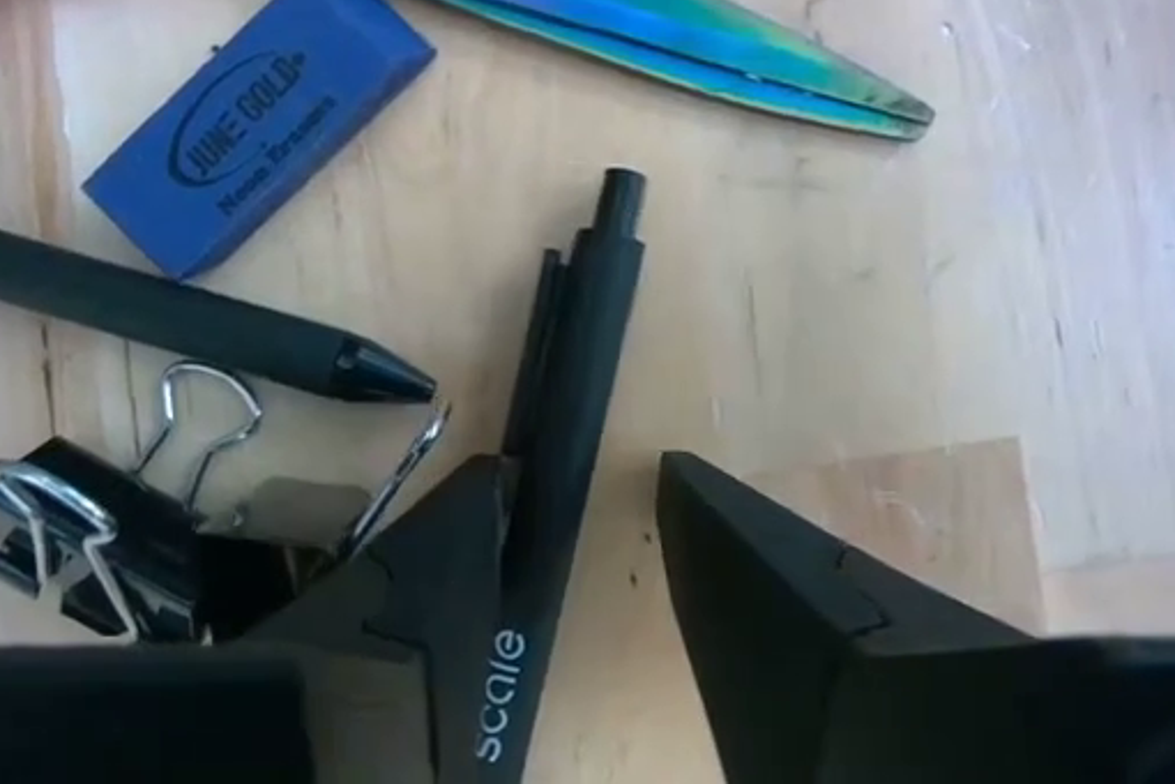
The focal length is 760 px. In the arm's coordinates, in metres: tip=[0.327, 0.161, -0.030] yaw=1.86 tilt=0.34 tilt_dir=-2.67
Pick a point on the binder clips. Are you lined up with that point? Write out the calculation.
Binder clips: at (102, 533)
Going straight down, the gripper lands at: (597, 499)
Offset right in the image: about -0.053 m
Offset up in the image: about 0.002 m
Image right, in the arm's axes = (cos(yaw), sin(yaw)) = (cos(1.86), sin(1.86)) = (-0.285, 0.958)
Image up, in the arm's axes = (-sin(yaw), cos(yaw)) = (-0.958, -0.285)
Move = offset right * image right + offset up * image up = -0.053 * (-0.285, 0.958) + 0.002 * (-0.958, -0.285) = (0.013, -0.051) m
Goal = tip + move = (0.327, 0.161) + (0.013, -0.051) = (0.340, 0.110) m
Length of the move = sqrt(0.013^2 + (-0.051)^2) = 0.053 m
Lined up (within 0.02 m)? 0.053 >= 0.02, so no
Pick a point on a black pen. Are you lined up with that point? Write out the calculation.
Black pen: at (563, 418)
Going straight down, the gripper lands at: (597, 499)
Offset right in the image: about -0.005 m
Offset up in the image: about 0.014 m
Image right, in the arm's axes = (cos(yaw), sin(yaw)) = (cos(1.86), sin(1.86)) = (-0.285, 0.958)
Image up, in the arm's axes = (-sin(yaw), cos(yaw)) = (-0.958, -0.285)
Move = offset right * image right + offset up * image up = -0.005 * (-0.285, 0.958) + 0.014 * (-0.958, -0.285) = (-0.012, -0.009) m
Goal = tip + move = (0.327, 0.161) + (-0.012, -0.009) = (0.315, 0.152) m
Length of the move = sqrt((-0.012)^2 + (-0.009)^2) = 0.015 m
Lined up (within 0.02 m)? 0.015 < 0.02, so yes
